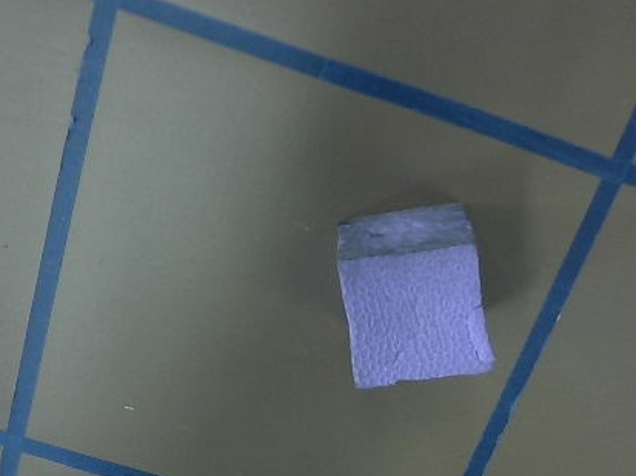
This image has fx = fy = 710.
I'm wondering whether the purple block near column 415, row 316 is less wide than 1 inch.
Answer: no
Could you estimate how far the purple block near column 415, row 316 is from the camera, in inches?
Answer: It's roughly 11.2 inches from the lens.
